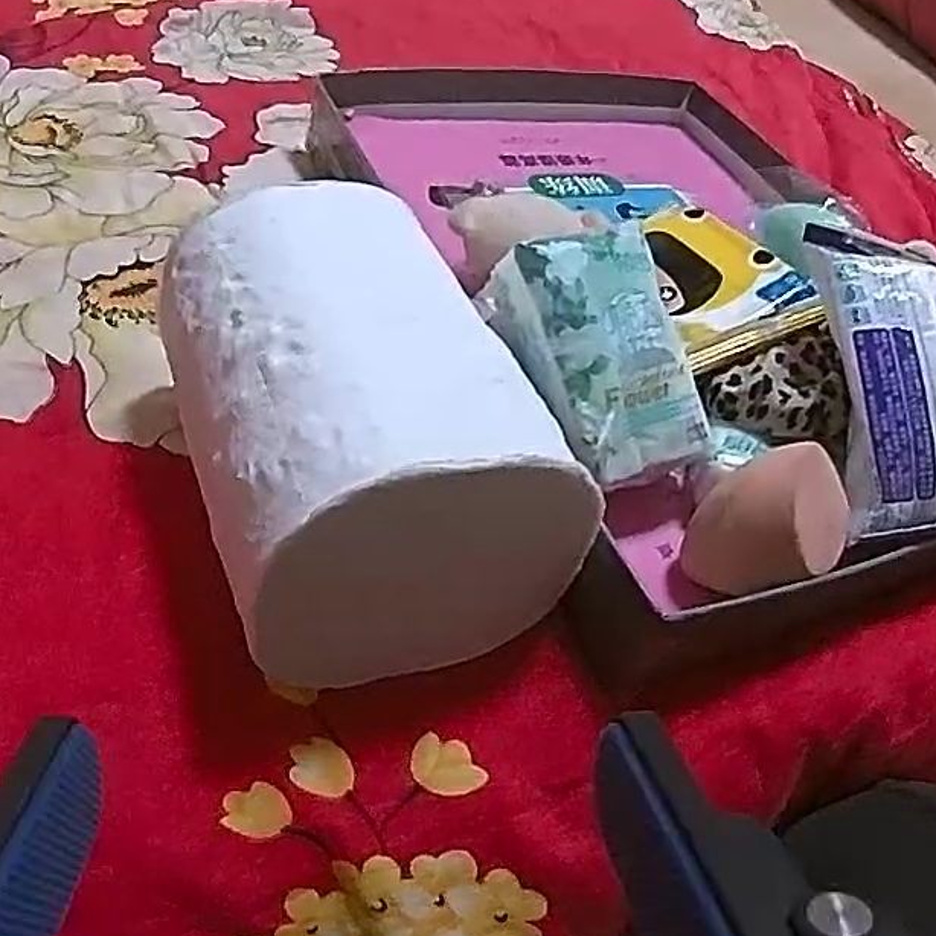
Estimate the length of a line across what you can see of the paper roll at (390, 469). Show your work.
Real size: about 14.3 cm
Endpoints: (296, 186), (455, 662)
Size in the image = sqrt((455 - 296)^2 + (662 - 186)^2) = 502 px
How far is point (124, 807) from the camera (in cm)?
21.9
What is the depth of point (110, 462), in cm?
28.6
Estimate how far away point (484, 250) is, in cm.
31.7
